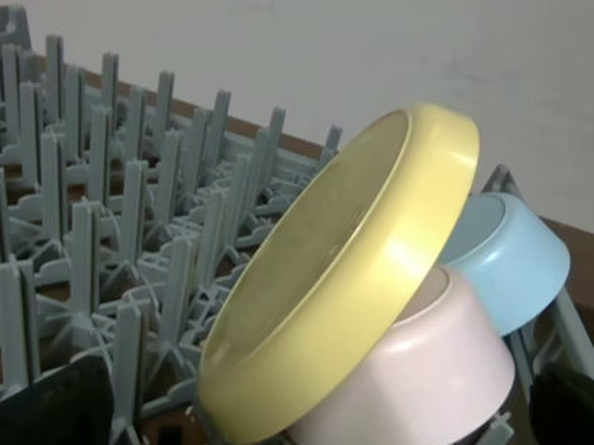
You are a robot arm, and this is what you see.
Vertically, in the tool's frame, how far is it from the tool tip's line to the white bowl at pixel column 425, row 390?
=> 7.3 centimeters down
Q: lateral offset of the white bowl at pixel column 425, row 390 from the end effector's fingertips.
=> 4.1 centimeters right
Given the gripper's current pointing direction, how far ahead of the fingertips is the light-blue bowl at pixel column 509, row 252?
=> 16.4 centimeters
Lateral offset direction of the light-blue bowl at pixel column 509, row 252 relative to the TCP: left or right?
=> right
